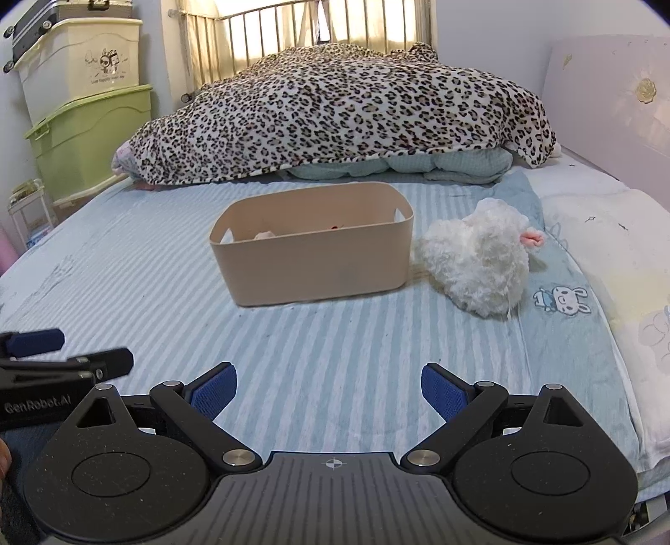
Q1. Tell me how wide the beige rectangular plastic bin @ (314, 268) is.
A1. 0.271 m

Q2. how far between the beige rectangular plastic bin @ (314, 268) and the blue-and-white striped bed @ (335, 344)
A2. 0.105 m

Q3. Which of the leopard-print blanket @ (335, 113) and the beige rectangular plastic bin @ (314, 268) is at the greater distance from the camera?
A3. the leopard-print blanket

